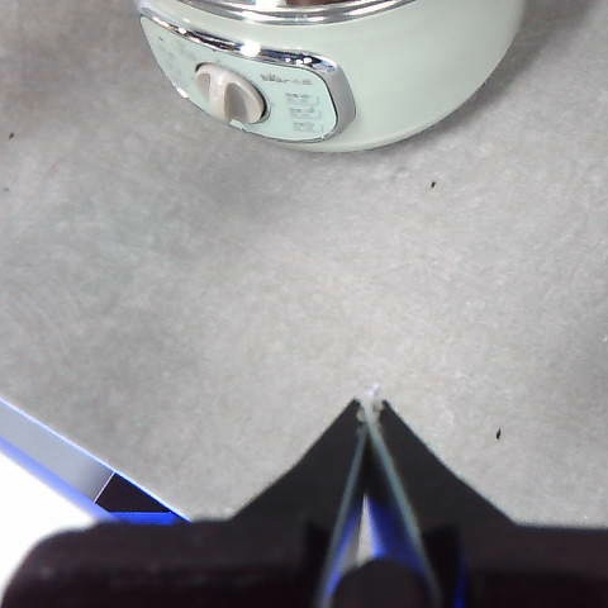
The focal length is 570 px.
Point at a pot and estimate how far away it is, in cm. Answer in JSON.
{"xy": [390, 75], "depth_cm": 29.9}
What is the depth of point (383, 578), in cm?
7.6
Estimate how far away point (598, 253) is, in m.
0.36
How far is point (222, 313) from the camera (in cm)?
36.8
